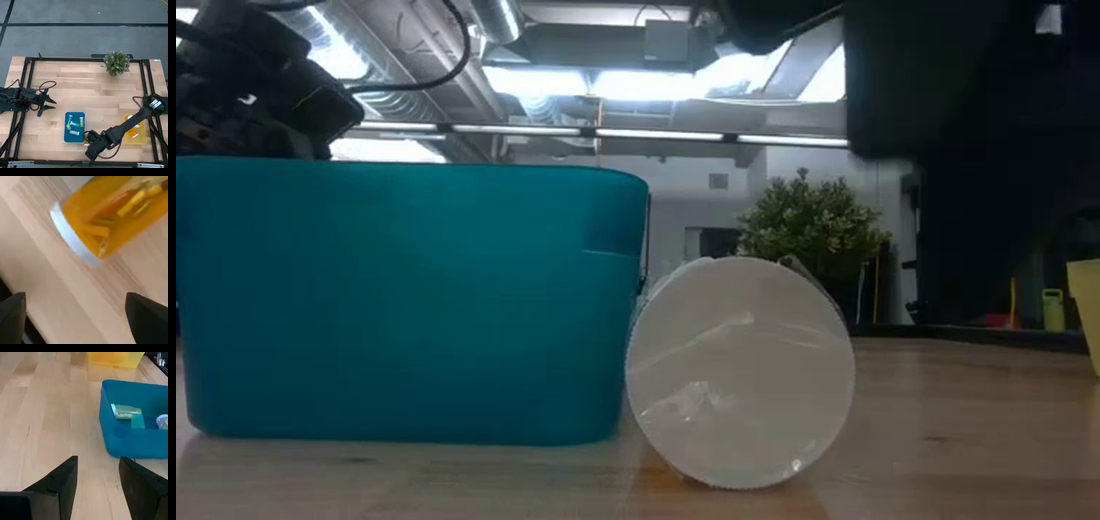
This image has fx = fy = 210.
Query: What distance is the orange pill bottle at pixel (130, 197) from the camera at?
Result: 10.8 cm
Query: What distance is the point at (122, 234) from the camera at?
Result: 11.6 cm
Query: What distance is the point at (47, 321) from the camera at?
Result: 17.0 cm
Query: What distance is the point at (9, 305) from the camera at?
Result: 8.1 cm
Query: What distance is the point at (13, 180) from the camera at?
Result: 15.8 cm
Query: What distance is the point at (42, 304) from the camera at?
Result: 16.9 cm
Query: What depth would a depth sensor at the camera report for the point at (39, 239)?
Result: 16.0 cm
